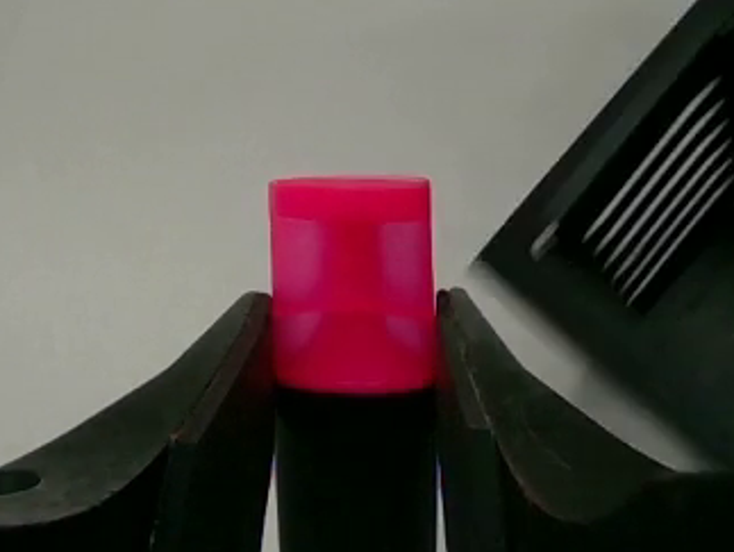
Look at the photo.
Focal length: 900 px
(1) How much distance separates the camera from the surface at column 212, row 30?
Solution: About 48.3 cm
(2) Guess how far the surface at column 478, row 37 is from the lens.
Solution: About 40.6 cm
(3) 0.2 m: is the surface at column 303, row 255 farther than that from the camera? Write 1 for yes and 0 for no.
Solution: 0
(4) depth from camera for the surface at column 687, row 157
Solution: About 25.3 cm
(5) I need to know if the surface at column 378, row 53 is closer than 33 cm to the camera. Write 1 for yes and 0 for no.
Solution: 0
